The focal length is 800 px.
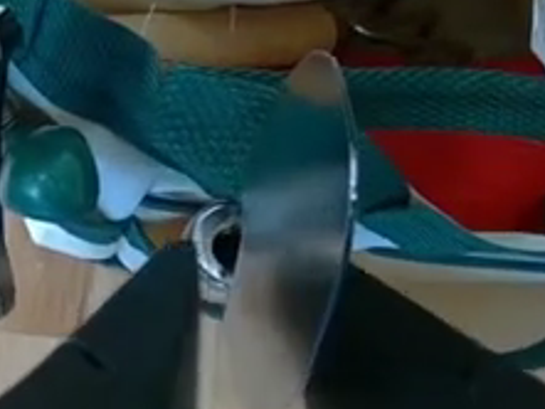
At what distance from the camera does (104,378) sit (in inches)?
2.69

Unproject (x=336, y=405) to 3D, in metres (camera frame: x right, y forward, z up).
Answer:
(0.006, 0.087, -0.021)

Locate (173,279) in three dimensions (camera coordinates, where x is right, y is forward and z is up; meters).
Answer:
(-0.012, 0.092, -0.009)

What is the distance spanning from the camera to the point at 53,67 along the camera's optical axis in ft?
0.444

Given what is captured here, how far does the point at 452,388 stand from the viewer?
7.0 cm

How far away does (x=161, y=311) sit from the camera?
0.272 feet

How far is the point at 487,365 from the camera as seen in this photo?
0.245 ft

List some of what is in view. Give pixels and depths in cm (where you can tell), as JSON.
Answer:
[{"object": "red glove", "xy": [462, 158], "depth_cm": 17.3}, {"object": "wooden handle", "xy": [228, 33], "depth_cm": 18.1}, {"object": "flat metal blade", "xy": [272, 294]}]

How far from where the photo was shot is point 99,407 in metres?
0.063

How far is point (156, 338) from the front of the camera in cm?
7.7

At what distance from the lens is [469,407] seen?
67mm
